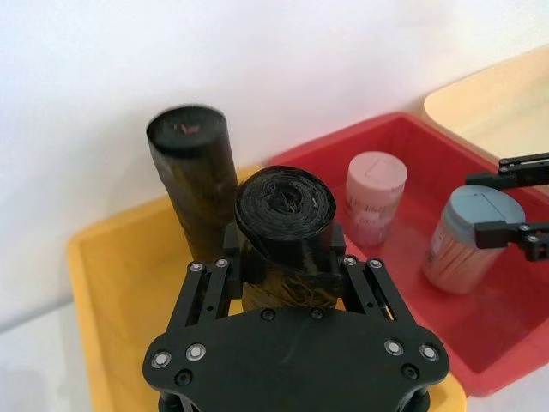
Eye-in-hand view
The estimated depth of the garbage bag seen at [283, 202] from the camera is one hundred forty-six millimetres.
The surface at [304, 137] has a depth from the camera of three hundred forty-three millimetres.
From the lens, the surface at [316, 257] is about one hundred thirty-nine millimetres away.
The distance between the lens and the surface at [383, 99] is three hundred seventy-six millimetres.
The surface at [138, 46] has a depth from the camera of two hundred nine millimetres.
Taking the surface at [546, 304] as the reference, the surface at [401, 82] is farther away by eighty-seven millimetres.
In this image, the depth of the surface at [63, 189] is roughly two hundred forty-eight millimetres.
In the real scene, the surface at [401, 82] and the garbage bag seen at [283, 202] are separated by three hundred three millimetres, point to point.
